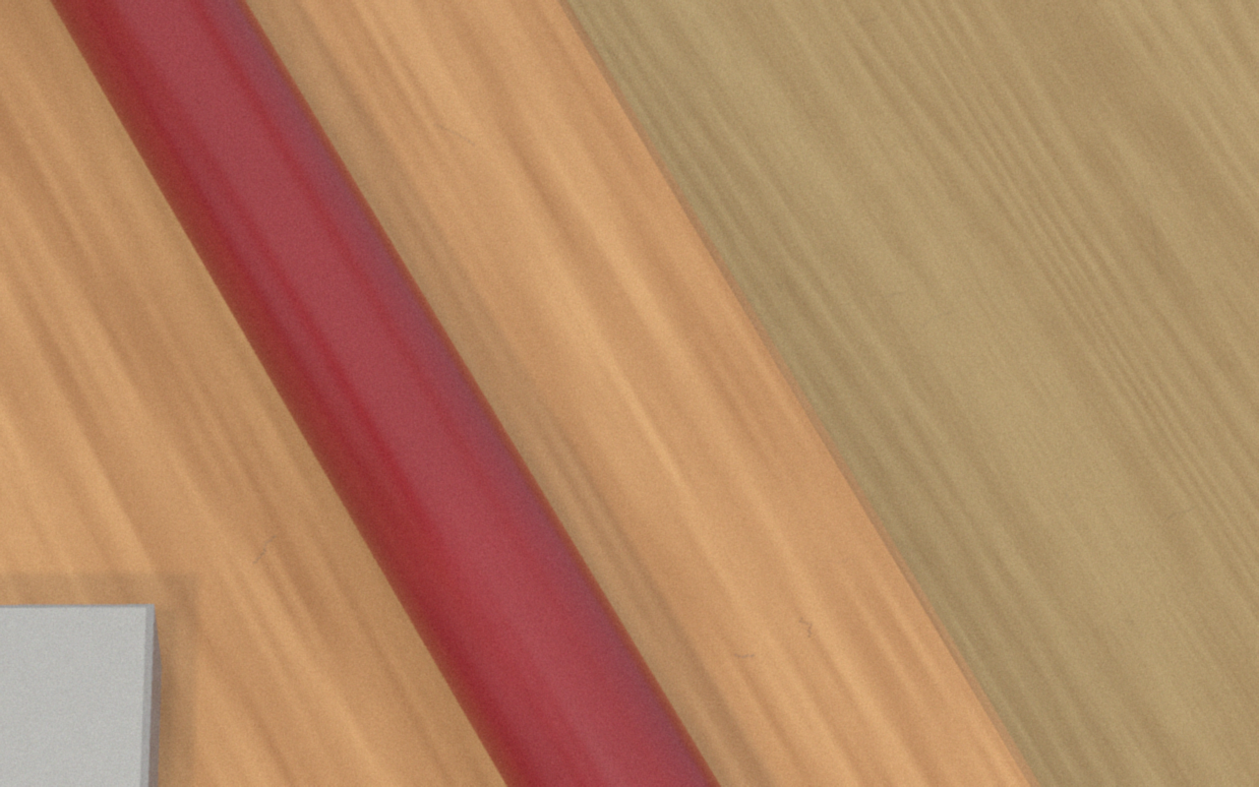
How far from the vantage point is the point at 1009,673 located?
5.275ft

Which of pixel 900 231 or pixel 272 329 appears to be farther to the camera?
pixel 900 231

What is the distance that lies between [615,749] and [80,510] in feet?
0.304

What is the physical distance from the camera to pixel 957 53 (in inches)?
68.17

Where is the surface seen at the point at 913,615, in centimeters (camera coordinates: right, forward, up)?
(3.9, 69.0, -3.1)

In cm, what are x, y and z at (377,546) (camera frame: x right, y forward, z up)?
(-3.4, 67.5, -2.1)

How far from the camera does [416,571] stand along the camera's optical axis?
66.9 centimetres

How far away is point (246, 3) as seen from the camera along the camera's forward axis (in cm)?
71.7

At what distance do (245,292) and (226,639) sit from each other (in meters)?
0.048

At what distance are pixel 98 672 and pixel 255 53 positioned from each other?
99 millimetres

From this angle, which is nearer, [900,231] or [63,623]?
[63,623]

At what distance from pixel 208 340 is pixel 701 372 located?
7.1cm

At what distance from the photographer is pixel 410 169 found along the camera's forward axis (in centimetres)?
72.6

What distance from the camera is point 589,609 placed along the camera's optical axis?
2.175ft

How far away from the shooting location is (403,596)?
67.2 centimetres

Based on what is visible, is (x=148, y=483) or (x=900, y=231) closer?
(x=148, y=483)

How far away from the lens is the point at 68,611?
664 millimetres

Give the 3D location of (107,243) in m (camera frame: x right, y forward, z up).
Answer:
(-0.075, 0.718, 0.022)

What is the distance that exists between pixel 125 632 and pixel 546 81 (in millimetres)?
119

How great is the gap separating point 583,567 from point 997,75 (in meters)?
1.074

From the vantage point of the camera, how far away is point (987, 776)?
67.8cm
